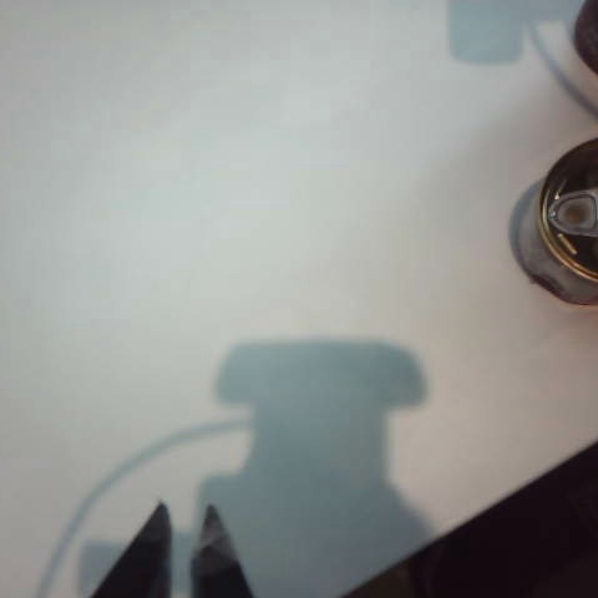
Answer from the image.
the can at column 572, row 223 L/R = right
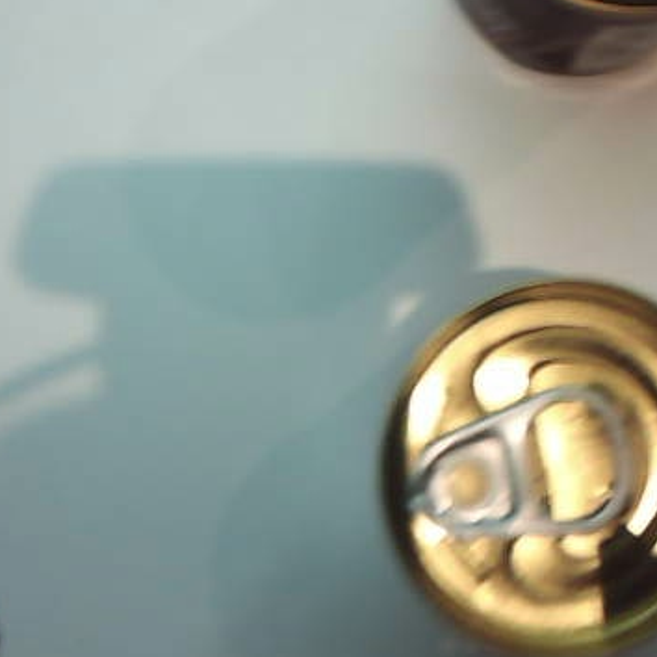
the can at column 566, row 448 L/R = right
